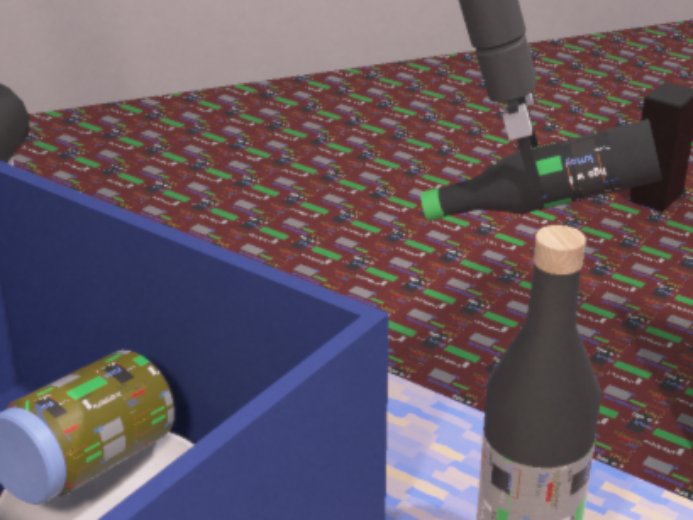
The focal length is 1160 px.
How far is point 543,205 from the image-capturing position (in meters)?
1.11

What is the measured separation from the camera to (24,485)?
0.81 m

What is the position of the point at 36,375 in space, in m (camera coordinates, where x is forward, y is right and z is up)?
(1.054, -0.274, -0.103)

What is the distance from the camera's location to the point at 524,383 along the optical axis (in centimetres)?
72.5

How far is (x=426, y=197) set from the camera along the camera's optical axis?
3.759 ft

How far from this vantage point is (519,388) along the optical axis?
0.73 meters

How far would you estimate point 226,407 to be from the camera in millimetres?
905

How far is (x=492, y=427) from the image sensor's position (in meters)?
0.75

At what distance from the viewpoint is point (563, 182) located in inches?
43.04
